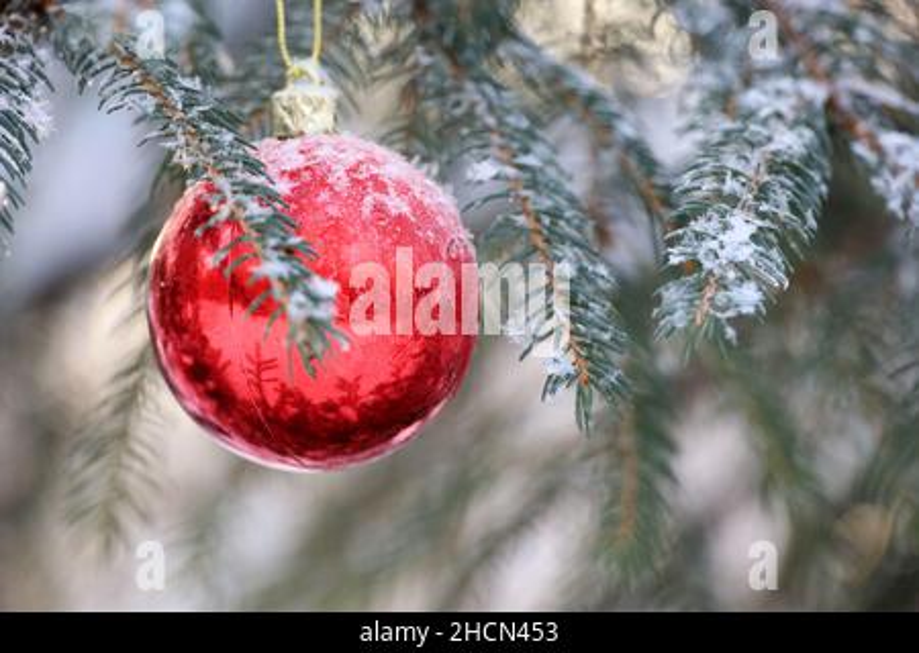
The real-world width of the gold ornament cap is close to 14 mm.
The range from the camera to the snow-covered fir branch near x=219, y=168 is 292 mm.
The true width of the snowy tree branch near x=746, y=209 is 30 mm.
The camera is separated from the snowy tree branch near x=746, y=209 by 315 mm.
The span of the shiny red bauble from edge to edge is 67 mm.
